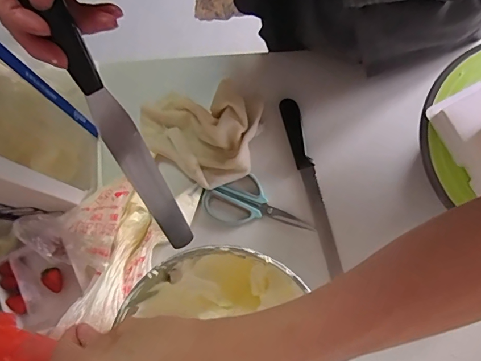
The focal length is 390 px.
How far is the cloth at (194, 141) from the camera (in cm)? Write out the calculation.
Edges: (139, 116), (261, 116)
Actual span ≈ 19.6 cm
Span in pixels = 261 - 139 = 122 px
Depth = focal length · actual span / span in pixels = 390 · 19.6 / 122 = 62.7 cm
